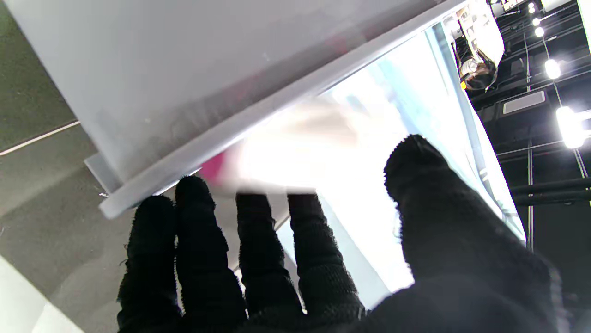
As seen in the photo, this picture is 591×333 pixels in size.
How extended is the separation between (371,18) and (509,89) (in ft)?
18.233

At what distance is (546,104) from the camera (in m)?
3.419

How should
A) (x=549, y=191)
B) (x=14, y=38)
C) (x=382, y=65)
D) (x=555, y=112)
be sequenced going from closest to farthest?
(x=14, y=38), (x=382, y=65), (x=549, y=191), (x=555, y=112)

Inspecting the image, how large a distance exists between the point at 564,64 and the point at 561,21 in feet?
3.527

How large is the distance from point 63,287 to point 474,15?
12.569ft

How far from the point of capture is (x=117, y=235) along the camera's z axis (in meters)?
0.235

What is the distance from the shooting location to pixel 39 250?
0.662 ft

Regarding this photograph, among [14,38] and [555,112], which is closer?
[14,38]

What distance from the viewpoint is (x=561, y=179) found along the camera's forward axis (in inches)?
106.76

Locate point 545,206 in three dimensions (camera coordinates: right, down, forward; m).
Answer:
(2.748, 0.374, 2.631)

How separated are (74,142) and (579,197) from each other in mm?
3855

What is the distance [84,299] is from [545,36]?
21.900 ft

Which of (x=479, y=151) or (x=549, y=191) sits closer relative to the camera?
(x=479, y=151)

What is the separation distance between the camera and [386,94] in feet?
2.238

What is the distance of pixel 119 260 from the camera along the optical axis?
0.756 feet

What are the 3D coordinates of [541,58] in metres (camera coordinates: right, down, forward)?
(4.243, -1.874, 4.118)

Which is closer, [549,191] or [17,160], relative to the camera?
[17,160]

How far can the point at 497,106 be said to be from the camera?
155.73 inches

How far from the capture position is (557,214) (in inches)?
98.90

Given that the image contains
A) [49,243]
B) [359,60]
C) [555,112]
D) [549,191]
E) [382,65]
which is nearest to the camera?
[359,60]

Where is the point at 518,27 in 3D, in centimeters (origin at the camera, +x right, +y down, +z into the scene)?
(428.5, -265.4, 457.9)

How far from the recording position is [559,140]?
9.744ft

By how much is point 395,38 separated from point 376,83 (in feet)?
2.052
